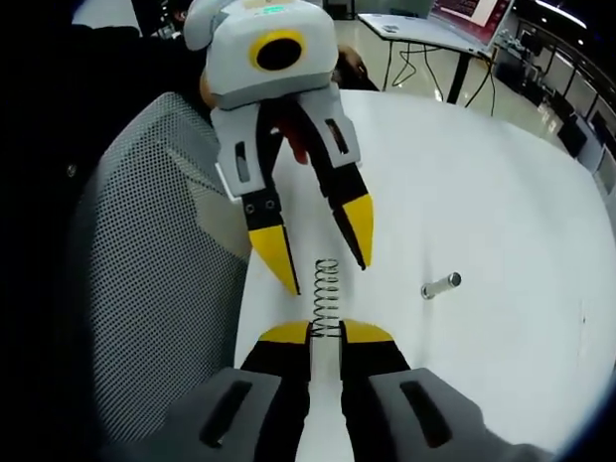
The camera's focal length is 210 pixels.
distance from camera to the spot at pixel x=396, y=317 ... 6.9 in
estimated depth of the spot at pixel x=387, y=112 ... 12.4 in
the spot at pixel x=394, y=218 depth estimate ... 8.8 in
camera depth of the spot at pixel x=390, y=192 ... 9.4 in
